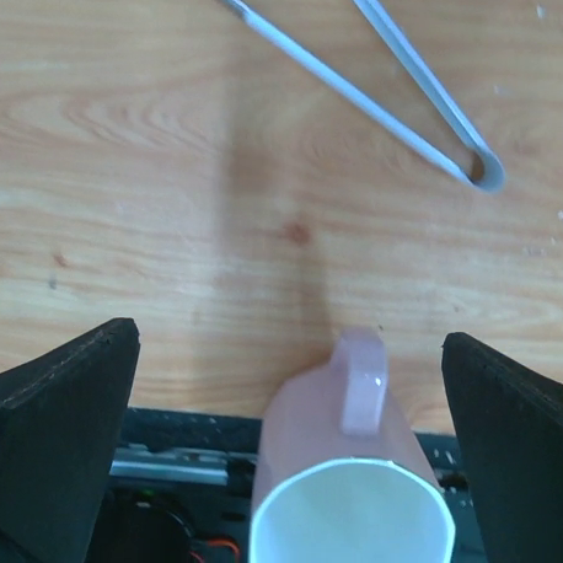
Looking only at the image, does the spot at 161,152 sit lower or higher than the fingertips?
Higher.
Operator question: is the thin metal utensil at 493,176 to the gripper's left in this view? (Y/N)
N.
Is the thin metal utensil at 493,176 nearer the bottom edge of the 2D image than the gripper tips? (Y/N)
N.
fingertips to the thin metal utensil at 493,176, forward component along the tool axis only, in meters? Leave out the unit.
0.138
